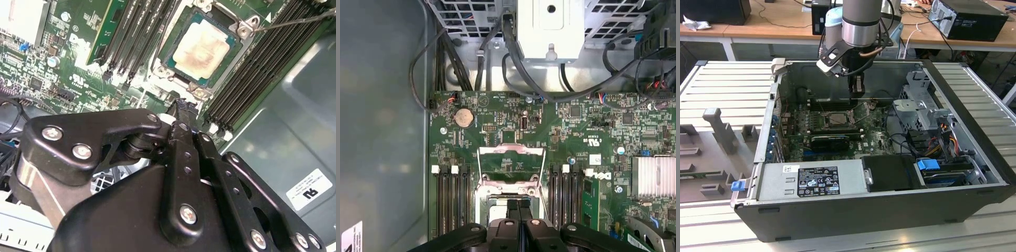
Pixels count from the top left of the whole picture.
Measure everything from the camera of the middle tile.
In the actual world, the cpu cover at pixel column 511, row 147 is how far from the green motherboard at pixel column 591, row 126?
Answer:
9.2 cm
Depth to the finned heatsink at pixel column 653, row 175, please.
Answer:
21.8 cm
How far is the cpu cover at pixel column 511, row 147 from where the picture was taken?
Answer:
22.6 cm
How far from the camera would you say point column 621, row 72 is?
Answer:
21.1 cm
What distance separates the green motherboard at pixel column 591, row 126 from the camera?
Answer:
23.0 cm
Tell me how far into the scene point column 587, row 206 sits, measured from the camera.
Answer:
21.1 cm
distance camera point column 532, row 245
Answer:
9.7 cm
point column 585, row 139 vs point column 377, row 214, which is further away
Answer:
point column 585, row 139
